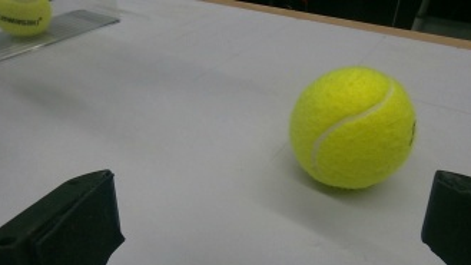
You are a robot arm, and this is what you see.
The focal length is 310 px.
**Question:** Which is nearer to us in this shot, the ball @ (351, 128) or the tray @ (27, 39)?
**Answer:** ball

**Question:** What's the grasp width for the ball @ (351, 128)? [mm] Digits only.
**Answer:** 60

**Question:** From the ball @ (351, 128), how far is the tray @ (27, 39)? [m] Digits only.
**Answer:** 0.405

